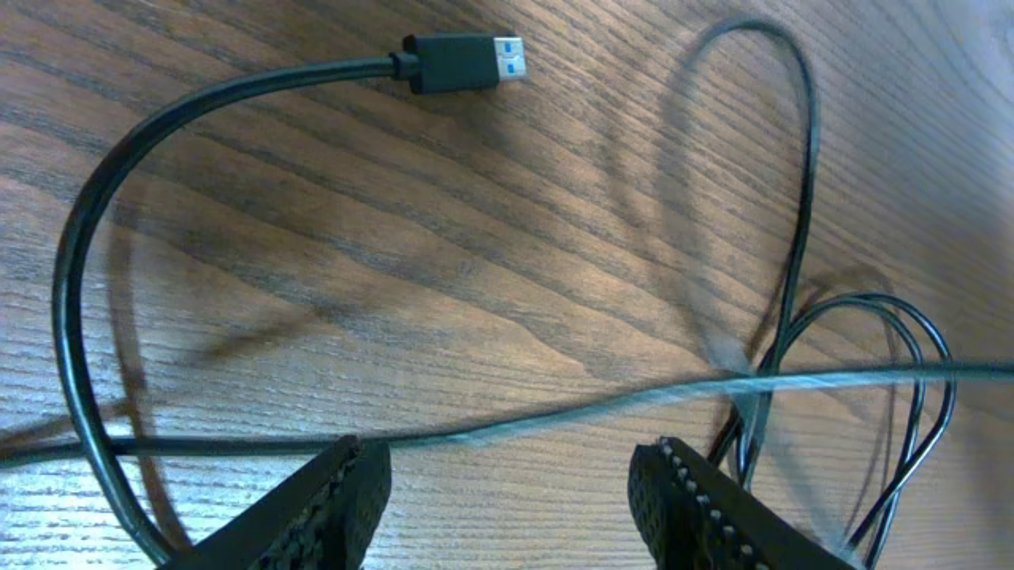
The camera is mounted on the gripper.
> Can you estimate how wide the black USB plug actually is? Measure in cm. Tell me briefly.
The black USB plug: about 1.5 centimeters.
